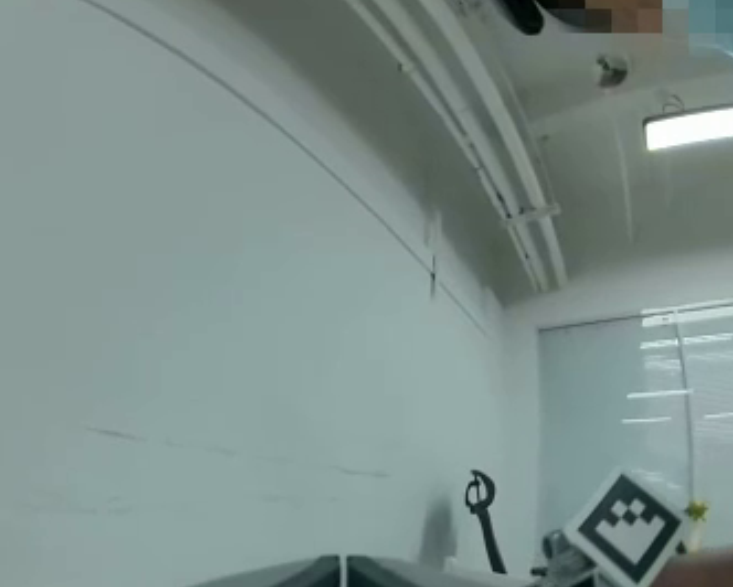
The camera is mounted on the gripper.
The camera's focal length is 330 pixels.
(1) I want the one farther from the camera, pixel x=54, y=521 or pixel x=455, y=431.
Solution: Pixel x=455, y=431.
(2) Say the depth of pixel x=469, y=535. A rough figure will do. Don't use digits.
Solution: One hundred fifty-seven centimetres.
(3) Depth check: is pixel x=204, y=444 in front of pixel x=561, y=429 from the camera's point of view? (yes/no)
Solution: Yes.
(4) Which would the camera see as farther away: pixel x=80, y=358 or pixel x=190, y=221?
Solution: Pixel x=190, y=221.
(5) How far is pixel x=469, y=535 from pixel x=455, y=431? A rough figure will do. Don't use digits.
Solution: Sixty-seven centimetres.
